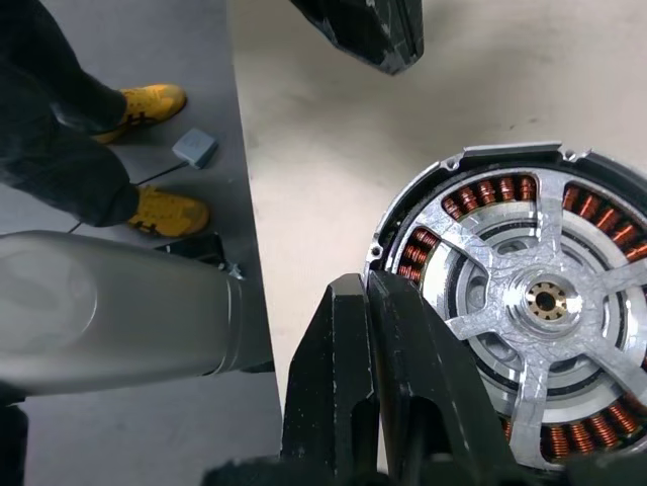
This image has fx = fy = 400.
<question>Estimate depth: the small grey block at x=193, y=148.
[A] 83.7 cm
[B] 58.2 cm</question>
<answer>A</answer>
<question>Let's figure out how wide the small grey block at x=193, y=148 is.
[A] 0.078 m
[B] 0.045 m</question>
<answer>A</answer>
